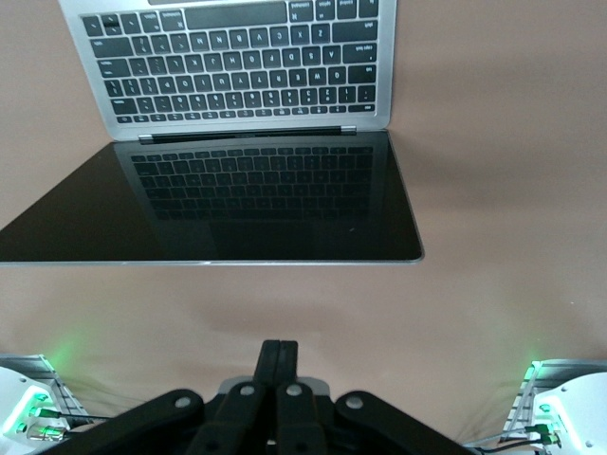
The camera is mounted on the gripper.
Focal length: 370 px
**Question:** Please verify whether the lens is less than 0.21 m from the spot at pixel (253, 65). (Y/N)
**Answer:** N

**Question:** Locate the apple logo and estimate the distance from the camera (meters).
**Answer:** I can't see the apple logo here.

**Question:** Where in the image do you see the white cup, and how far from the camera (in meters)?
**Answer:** No white cup in view, so I can't say.

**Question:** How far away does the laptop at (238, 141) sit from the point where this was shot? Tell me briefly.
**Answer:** The camera sees the laptop at (238, 141) at a depth of 0.382 m.

